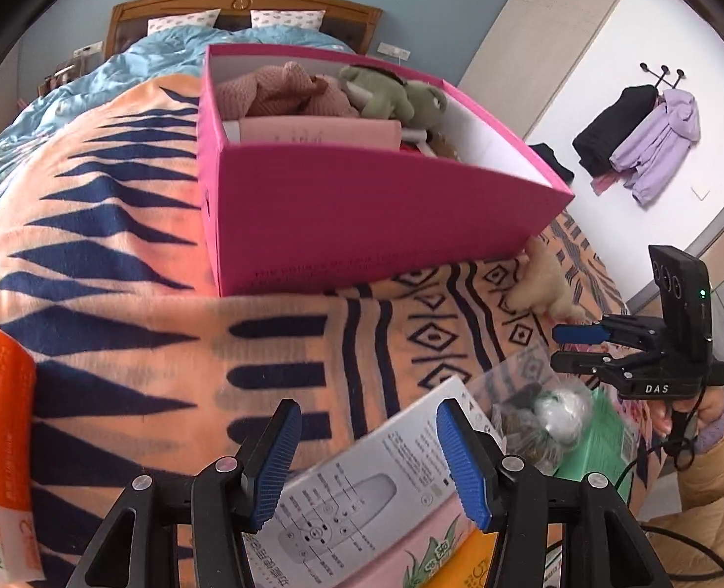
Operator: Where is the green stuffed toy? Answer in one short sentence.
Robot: It is in the open pink box, next to the pink knitted item.
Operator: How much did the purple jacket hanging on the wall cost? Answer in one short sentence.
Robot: The photo can't show what the jacket cost.
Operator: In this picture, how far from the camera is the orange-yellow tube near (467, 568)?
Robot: 10.1 cm.
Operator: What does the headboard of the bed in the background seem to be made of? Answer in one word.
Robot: Wood
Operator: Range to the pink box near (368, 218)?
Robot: 15.1 cm.
